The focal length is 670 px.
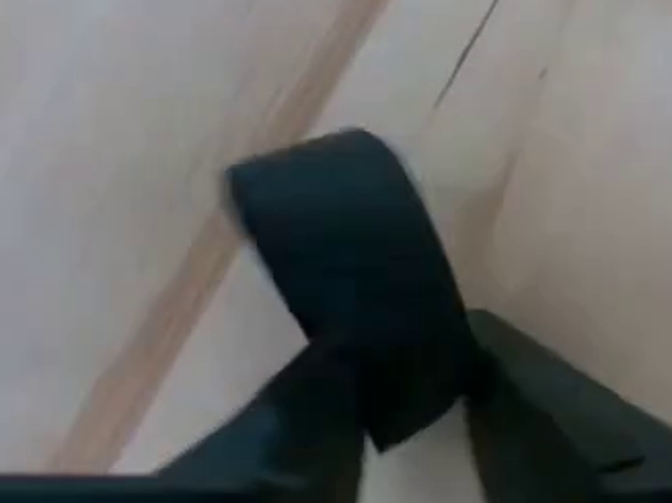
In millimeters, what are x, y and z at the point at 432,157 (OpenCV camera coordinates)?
(16, -16, 110)

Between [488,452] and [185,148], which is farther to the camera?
[185,148]

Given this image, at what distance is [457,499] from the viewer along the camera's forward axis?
113 mm

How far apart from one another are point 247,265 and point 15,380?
47mm

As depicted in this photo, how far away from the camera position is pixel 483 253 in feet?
0.360

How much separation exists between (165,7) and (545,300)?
8.1 centimetres

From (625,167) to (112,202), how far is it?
3.41 inches

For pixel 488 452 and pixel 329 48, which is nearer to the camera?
pixel 488 452

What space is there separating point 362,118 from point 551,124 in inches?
1.22

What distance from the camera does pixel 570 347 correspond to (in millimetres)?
109

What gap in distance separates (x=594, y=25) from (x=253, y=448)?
8.5 cm

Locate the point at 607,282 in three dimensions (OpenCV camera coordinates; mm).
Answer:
(45, 5, 108)

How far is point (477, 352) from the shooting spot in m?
0.093

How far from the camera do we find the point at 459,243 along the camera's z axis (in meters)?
0.110

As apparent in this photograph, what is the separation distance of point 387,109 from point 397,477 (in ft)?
0.204

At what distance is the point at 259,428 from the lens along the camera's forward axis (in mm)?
67

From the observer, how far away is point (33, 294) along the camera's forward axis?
0.391 feet

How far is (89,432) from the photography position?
0.393 feet

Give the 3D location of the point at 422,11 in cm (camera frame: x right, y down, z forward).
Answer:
(1.4, -4.0, 10.8)

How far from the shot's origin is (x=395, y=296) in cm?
9.4
